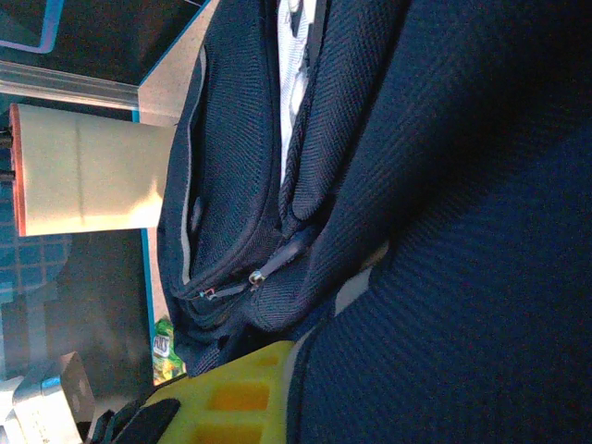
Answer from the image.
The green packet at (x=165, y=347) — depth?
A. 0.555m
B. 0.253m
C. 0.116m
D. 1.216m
A. 0.555m
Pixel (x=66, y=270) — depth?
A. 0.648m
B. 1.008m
A. 0.648m
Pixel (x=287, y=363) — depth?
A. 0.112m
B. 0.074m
B. 0.074m
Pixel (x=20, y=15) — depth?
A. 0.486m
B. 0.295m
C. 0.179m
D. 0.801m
A. 0.486m
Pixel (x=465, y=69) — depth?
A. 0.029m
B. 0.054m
B. 0.054m
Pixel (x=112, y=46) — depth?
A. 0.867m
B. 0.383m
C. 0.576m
C. 0.576m
